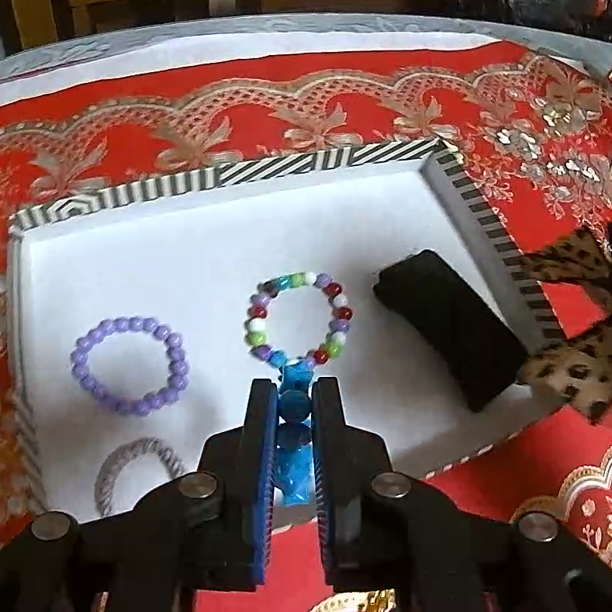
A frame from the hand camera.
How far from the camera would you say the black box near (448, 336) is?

29 cm

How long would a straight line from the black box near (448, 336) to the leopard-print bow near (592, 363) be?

11 cm

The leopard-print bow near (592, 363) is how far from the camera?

18 cm

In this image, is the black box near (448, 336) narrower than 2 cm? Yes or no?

no

